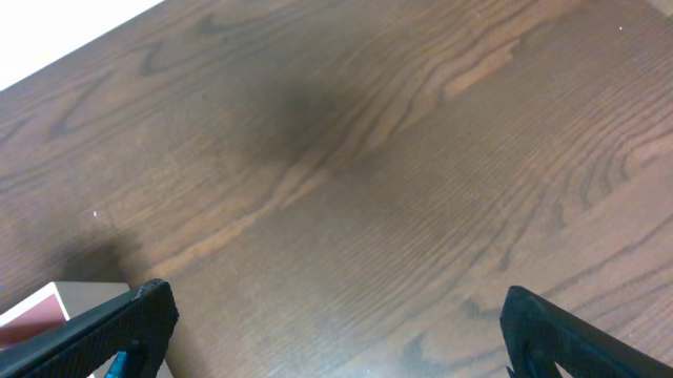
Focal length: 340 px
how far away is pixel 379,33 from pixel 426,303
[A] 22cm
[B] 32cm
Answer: B
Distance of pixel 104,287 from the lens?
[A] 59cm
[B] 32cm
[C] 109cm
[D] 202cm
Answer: B
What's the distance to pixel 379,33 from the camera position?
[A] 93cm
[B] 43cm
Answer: B
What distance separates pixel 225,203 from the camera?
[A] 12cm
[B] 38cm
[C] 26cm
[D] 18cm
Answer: B
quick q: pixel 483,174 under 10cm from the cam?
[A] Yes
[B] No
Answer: B
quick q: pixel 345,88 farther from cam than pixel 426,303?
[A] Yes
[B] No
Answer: A
